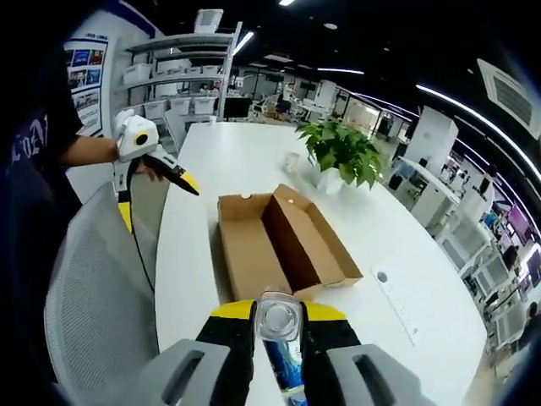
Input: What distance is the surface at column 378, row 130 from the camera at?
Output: About 191.0 inches.
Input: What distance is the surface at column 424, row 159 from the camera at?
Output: About 135.9 inches.
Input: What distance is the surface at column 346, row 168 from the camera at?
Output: About 23.7 inches.
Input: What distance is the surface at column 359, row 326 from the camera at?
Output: About 13.1 inches.
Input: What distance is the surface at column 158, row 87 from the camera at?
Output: About 88.6 inches.
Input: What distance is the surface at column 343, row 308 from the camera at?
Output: About 14.5 inches.
